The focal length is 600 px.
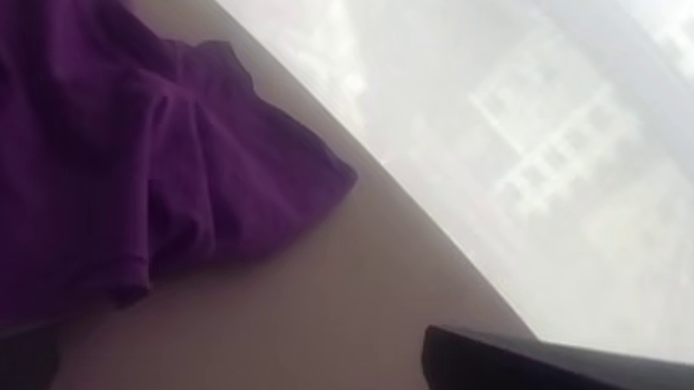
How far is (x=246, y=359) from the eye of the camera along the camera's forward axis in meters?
0.349

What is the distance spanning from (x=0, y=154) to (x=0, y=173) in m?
0.015

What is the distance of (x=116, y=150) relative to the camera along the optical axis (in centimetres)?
35.5

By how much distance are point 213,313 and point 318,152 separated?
0.572 ft

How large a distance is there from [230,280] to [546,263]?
1.474 feet

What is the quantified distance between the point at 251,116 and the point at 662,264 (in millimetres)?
488

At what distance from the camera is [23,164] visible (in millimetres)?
326

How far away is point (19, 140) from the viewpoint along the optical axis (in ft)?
1.096

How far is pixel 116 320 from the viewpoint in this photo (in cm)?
31.8

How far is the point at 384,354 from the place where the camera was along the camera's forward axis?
0.406 metres

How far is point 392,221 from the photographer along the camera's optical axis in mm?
485

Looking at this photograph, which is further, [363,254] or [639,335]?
[639,335]

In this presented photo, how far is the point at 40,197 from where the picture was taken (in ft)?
1.054

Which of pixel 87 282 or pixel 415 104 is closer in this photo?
pixel 87 282

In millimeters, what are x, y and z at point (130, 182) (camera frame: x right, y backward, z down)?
(-130, -341, -8)

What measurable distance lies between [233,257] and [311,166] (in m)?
0.114

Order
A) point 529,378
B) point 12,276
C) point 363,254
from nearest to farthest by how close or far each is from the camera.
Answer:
1. point 529,378
2. point 12,276
3. point 363,254

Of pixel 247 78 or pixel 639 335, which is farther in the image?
pixel 639 335

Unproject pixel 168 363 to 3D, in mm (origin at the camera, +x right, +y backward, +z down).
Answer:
(-100, -320, 98)

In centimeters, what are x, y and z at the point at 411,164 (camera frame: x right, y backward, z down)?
(7.9, -72.3, -3.6)

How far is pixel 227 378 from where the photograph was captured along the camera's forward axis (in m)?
0.334

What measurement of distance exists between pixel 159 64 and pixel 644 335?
24.35 inches

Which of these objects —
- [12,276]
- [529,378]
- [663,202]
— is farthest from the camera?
[663,202]
